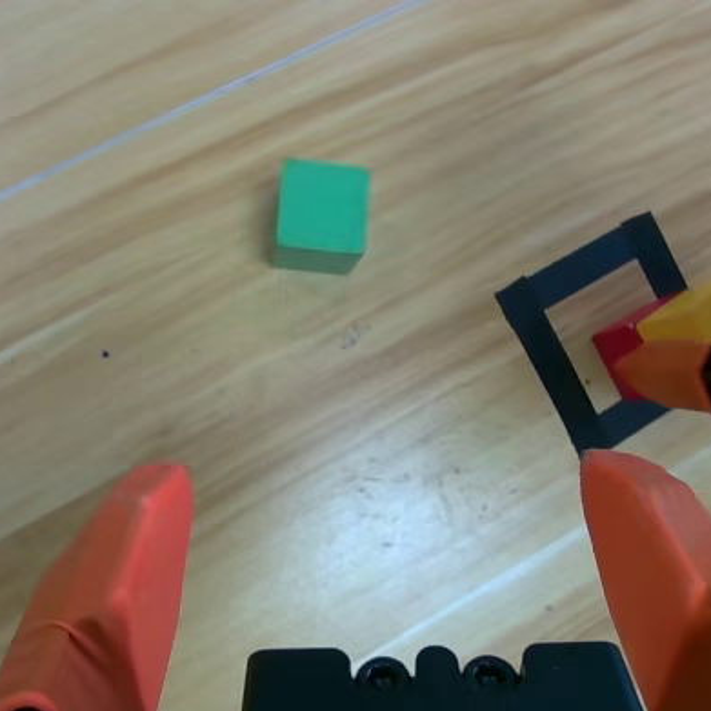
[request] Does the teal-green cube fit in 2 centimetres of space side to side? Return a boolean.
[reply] False
